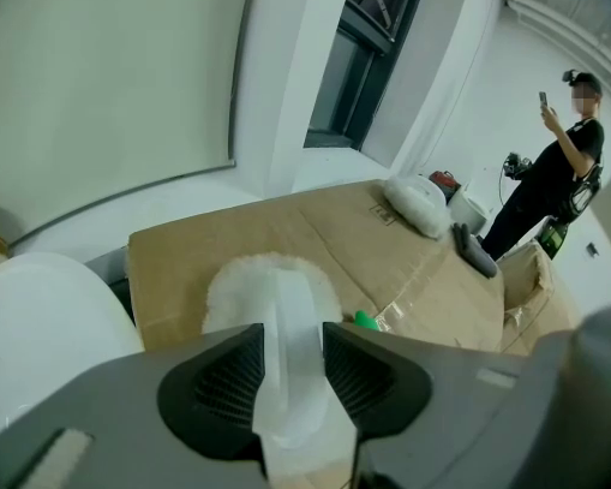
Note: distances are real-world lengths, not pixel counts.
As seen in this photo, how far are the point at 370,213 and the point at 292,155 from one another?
238 millimetres

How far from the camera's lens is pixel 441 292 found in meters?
0.271

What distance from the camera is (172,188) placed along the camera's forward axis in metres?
0.419

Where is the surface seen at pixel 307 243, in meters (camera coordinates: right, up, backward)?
(0.003, 0.002, -0.259)

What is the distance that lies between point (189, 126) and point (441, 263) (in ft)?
2.164

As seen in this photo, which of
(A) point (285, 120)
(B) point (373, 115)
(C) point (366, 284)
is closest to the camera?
(C) point (366, 284)

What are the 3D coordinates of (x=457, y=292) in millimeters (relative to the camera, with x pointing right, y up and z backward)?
(289, -92, -284)

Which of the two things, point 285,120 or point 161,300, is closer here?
point 161,300

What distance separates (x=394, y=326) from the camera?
0.210 metres

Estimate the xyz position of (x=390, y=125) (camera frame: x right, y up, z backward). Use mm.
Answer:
(494, 676, -875)

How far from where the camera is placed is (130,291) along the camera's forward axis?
14.2 centimetres

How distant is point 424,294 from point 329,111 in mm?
1269

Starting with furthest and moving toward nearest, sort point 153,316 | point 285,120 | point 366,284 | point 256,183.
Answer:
1. point 256,183
2. point 285,120
3. point 366,284
4. point 153,316

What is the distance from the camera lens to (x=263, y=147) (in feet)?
1.293

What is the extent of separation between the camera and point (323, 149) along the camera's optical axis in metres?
0.890

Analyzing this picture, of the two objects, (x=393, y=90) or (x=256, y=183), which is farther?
(x=393, y=90)

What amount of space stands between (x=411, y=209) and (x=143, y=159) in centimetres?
64.3

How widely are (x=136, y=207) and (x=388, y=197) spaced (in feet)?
2.041

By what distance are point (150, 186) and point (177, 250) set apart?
390 millimetres

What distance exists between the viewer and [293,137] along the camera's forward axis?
38.3 centimetres

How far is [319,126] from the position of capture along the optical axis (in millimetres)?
1115

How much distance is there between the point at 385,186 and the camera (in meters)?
0.396

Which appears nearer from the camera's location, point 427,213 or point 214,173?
point 427,213
